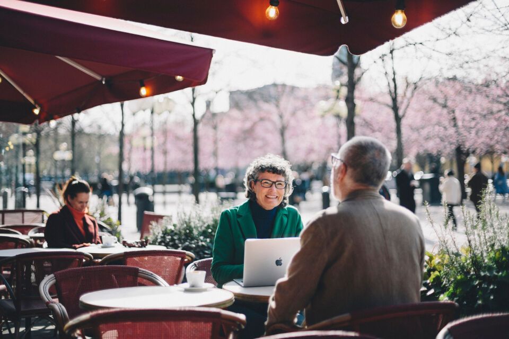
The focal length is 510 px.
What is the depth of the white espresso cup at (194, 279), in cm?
325.6
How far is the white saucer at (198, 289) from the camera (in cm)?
321.3
